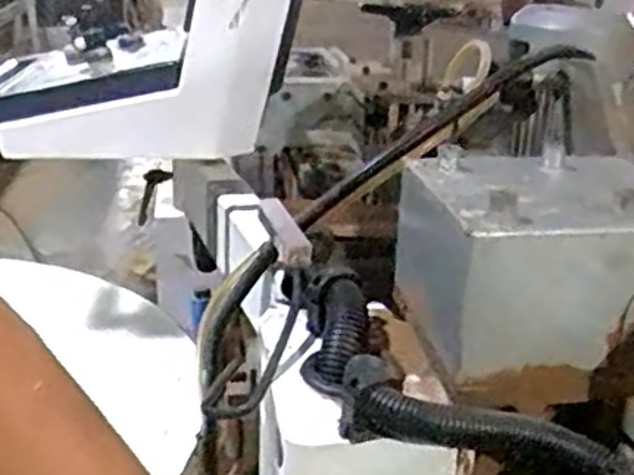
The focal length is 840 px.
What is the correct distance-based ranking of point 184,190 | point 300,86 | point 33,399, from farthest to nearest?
point 300,86, point 184,190, point 33,399

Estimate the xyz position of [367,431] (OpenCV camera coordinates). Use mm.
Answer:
(27, 103, 447)

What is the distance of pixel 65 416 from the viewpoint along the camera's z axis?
40.9 cm

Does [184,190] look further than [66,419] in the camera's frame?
Yes

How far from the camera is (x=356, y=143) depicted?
1.310m

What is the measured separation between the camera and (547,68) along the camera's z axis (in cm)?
70.6

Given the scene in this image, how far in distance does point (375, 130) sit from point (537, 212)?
0.843m

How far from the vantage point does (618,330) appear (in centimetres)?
45.4

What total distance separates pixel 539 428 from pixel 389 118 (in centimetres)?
84.0

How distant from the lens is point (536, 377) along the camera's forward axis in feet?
1.502

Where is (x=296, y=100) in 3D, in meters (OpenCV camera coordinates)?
(-0.033, -0.220, 1.357)

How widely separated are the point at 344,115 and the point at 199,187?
0.419 meters

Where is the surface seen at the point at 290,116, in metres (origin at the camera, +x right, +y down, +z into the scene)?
(-0.043, -0.198, 1.390)

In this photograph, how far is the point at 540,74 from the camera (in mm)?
720

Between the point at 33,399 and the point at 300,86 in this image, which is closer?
the point at 33,399

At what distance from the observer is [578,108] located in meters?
0.751

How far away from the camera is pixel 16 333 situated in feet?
1.354

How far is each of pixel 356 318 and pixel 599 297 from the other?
0.525ft

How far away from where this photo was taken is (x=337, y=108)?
132.2 cm

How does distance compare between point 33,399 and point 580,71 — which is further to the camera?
point 580,71

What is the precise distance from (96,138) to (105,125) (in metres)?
0.019

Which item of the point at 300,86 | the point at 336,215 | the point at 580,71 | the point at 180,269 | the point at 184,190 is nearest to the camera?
the point at 336,215

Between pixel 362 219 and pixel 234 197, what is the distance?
233 millimetres
